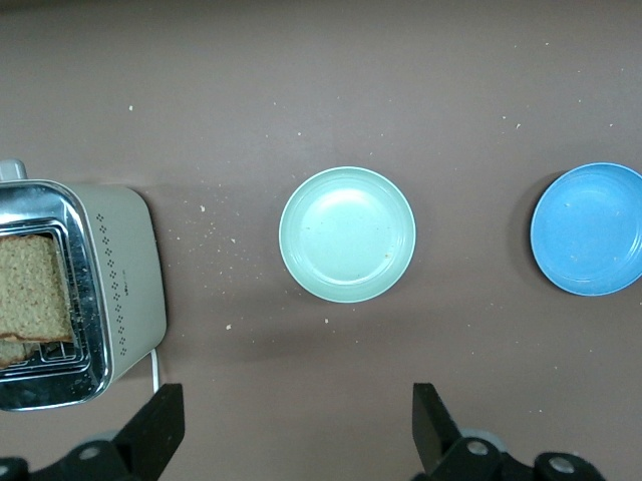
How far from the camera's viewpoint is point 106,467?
0.318 feet

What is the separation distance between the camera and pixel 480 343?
610mm

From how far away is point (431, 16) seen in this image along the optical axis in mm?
553

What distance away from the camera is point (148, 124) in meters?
0.564

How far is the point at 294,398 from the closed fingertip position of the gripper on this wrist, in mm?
488

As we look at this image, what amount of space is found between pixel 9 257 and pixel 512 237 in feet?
2.083

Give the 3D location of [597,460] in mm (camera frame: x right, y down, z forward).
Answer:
(450, 355, 635)

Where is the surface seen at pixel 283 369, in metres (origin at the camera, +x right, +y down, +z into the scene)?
(-0.064, 0.196, 0.610)

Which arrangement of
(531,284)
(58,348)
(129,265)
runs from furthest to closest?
1. (531,284)
2. (129,265)
3. (58,348)

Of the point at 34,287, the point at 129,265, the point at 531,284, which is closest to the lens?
the point at 34,287

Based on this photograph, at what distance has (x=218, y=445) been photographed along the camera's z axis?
624mm

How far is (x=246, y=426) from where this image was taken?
620 mm

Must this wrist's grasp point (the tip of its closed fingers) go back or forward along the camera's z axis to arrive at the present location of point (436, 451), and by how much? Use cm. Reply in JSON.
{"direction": "back", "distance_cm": 4.8}

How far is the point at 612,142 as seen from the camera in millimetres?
575

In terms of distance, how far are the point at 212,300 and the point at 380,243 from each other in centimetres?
27.1

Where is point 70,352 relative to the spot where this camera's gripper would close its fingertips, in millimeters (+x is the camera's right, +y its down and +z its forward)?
(-266, 55, 255)

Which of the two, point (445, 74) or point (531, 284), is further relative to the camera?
point (531, 284)

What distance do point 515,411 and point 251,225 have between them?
1.691ft

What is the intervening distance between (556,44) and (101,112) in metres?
0.668

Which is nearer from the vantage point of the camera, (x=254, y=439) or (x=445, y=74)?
(x=445, y=74)

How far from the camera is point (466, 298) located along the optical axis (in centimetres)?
60.1

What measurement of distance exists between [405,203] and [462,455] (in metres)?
0.481

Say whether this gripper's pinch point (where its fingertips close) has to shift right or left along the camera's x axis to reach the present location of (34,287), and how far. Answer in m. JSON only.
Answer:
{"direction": "left", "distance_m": 0.286}

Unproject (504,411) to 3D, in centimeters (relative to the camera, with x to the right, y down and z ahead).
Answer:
(29.1, 26.9, 62.4)

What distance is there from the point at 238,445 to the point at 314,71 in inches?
23.31

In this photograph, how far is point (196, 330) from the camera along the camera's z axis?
601 mm

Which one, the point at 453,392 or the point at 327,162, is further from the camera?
the point at 453,392
